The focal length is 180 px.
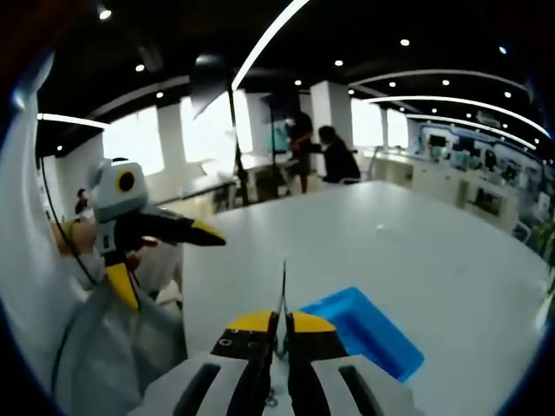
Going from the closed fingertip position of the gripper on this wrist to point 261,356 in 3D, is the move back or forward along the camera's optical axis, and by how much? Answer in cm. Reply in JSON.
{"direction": "back", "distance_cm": 6.9}

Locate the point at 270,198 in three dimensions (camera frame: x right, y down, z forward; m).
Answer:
(-0.134, -0.337, 2.632)

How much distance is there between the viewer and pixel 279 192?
2.619m

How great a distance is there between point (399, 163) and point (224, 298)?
3.226 metres

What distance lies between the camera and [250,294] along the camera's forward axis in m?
0.338

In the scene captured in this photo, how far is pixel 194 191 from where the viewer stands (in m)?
0.737

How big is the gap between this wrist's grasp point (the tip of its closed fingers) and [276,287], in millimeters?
237

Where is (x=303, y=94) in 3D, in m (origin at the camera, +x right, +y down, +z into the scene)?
(0.619, -3.220, 3.804)

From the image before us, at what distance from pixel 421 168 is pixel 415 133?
3943 millimetres

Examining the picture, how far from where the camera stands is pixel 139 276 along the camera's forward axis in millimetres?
704

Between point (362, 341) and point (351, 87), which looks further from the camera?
point (351, 87)

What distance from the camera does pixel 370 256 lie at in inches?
16.01

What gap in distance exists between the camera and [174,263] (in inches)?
34.90

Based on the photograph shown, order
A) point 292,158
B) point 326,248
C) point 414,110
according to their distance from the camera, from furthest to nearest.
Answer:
point 414,110
point 292,158
point 326,248

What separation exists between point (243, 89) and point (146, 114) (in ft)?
7.417

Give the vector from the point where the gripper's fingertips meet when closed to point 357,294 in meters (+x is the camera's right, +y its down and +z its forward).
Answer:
(0.117, 0.050, 0.124)

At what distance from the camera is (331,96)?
3.133 m

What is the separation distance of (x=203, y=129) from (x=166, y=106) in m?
1.094

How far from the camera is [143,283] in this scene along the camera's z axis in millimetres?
714

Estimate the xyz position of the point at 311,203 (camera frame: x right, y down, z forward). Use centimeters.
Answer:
(13.6, -7.7, 76.6)

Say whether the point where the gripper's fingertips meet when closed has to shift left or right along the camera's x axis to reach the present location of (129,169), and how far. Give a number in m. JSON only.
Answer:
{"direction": "left", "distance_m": 0.180}

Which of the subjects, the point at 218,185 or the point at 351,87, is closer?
the point at 218,185

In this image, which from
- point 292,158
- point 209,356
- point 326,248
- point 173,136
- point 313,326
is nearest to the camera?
point 209,356

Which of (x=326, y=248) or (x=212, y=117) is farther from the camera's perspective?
(x=212, y=117)

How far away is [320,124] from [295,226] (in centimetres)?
387.1

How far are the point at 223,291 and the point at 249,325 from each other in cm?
30.1

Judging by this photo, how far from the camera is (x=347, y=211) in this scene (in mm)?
661
